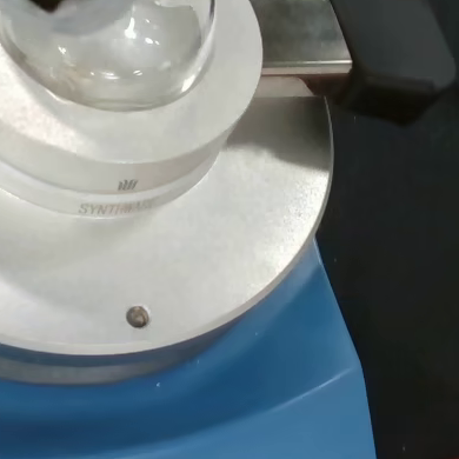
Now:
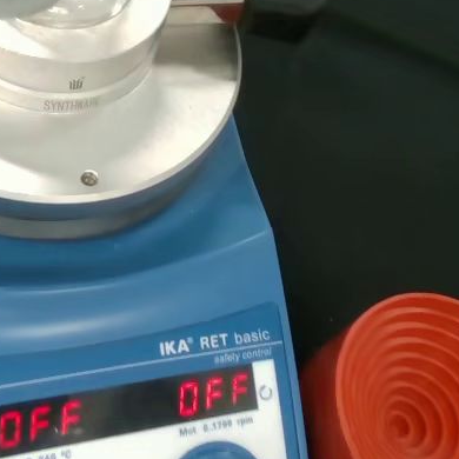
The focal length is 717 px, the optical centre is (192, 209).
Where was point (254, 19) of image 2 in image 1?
[360, 95]
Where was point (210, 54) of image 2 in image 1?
[294, 134]
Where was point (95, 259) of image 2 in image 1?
[132, 409]
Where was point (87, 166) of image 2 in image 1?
[135, 297]
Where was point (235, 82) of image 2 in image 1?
[328, 174]
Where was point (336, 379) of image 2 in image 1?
out of view
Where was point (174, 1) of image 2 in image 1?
[263, 71]
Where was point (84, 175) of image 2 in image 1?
[130, 312]
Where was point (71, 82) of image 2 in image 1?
[121, 183]
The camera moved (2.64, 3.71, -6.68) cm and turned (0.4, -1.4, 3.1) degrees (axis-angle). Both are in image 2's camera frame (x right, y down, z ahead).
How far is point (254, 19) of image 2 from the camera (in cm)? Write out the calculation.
Match in image 1: (360, 95)
Lens distortion: small
With the camera's turn undone = (360, 95) rotated by (-0.4, 1.4, -3.1) degrees = (372, 90)
Disparity in x = 372 - 254 = 118 px
Pixels from centre = 372 - 192 = 180 px
Depth = (focal length * move right - pixels from centre * move ahead) / disparity = (717 * 2.64 - 180 * (-6.68)) / 118 = (1892.88 - (-1202.4)) / 118 = 3095.28 / 118 = 26.2 cm
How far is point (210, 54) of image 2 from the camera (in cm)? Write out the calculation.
Match in image 1: (294, 134)
Lens distortion: small
With the camera's turn undone = (294, 134) rotated by (-0.4, 1.4, -3.1) degrees = (308, 133)
Disparity in x = 308 - 210 = 98 px
Pixels from centre = 308 - 192 = 116 px
Depth = (focal length * move right - pixels from centre * move ahead) / disparity = (717 * 2.64 - 116 * (-6.68)) / 98 = (1892.88 - (-774.88)) / 98 = 2667.76 / 98 = 27.2 cm
